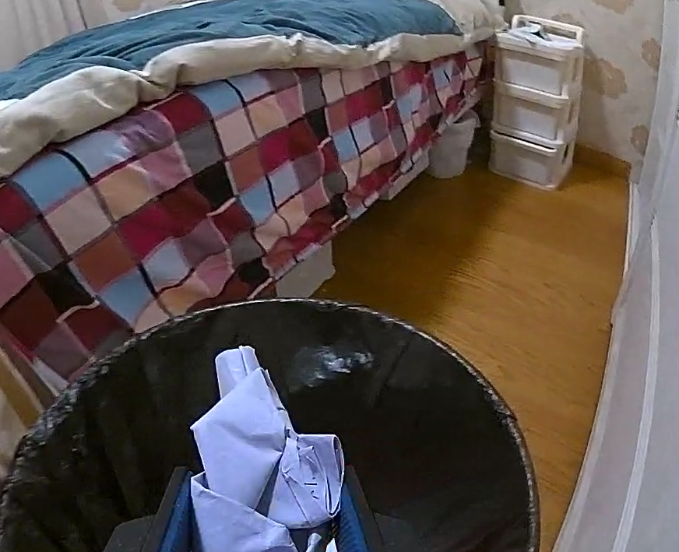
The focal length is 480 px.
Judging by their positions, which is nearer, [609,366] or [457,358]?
[457,358]

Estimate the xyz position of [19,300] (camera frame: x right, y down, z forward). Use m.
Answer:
(-0.323, 0.014, 0.412)

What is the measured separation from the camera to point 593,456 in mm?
703

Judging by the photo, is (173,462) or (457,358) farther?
(173,462)

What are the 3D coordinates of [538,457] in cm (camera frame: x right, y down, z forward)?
(38.3, 31.7, 79.9)

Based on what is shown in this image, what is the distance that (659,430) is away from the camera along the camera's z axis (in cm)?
41.5

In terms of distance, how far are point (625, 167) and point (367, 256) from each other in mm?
1212

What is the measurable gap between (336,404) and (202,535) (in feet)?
0.653

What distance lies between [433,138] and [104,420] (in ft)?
3.865

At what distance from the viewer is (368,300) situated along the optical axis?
1158mm

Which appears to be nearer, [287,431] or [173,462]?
[287,431]

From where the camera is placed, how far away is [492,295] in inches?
45.75

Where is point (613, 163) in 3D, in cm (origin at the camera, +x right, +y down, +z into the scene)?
(110.3, -49.3, 167.7)

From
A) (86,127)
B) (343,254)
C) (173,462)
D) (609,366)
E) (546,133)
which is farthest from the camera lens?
(546,133)

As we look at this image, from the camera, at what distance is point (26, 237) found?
0.412 m

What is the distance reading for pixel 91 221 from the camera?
47.7 cm

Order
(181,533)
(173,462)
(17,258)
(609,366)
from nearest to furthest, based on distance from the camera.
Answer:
(181,533)
(173,462)
(17,258)
(609,366)

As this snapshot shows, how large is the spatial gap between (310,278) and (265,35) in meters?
0.612

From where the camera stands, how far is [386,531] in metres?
0.086

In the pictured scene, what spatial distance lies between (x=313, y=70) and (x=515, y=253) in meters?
0.796

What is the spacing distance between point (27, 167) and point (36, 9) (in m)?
1.969

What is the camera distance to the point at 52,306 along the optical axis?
1.476 ft

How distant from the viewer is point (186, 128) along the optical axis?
1.889 ft
